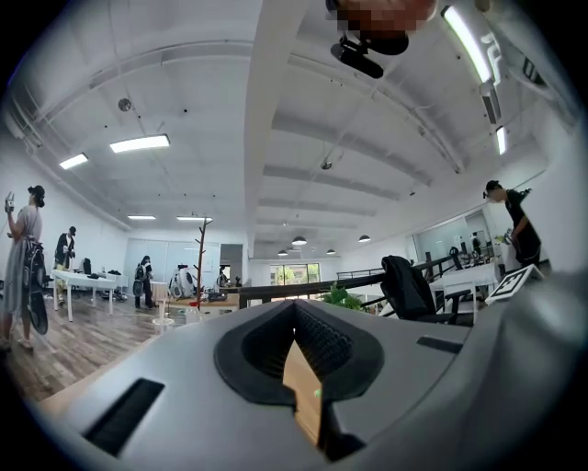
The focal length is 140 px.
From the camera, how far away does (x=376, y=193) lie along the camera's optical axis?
14.365 feet

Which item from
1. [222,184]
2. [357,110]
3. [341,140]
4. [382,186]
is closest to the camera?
[357,110]

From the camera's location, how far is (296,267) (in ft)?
20.495

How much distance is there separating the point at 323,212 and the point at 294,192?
5.483ft

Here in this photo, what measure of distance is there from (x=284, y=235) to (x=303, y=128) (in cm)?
491.8

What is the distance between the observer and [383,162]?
2850mm

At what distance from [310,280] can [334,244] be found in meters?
2.301

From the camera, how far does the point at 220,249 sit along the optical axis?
4.986m

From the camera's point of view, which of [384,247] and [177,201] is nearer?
[177,201]

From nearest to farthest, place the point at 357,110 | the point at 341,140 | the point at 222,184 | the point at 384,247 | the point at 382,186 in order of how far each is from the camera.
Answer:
1. the point at 357,110
2. the point at 341,140
3. the point at 222,184
4. the point at 382,186
5. the point at 384,247

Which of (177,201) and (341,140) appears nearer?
(341,140)

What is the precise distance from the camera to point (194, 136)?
2.009 metres

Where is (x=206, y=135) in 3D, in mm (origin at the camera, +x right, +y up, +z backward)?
(-1687, 1892, -2067)

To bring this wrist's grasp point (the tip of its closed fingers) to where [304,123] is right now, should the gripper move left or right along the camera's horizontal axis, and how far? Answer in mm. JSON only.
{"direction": "right", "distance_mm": 179}

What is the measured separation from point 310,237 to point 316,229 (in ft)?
2.132

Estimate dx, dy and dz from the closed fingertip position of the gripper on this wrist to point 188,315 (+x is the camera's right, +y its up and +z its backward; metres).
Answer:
(-0.428, -0.273, -0.317)

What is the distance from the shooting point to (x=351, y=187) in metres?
4.076

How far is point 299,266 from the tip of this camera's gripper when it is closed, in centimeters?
637.5

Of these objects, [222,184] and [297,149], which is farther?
[222,184]

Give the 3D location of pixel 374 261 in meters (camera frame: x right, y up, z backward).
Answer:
(3.753, -1.292, -5.918)

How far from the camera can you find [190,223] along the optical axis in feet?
15.016

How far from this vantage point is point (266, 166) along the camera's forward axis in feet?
10.542

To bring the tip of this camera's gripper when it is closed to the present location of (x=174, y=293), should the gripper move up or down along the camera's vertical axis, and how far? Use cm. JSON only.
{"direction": "down", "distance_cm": 73.2}

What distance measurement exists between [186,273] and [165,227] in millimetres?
4301

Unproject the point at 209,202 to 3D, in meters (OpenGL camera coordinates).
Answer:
(-2.911, 1.084, -4.309)

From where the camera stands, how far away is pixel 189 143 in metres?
2.116

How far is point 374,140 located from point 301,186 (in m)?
2.270
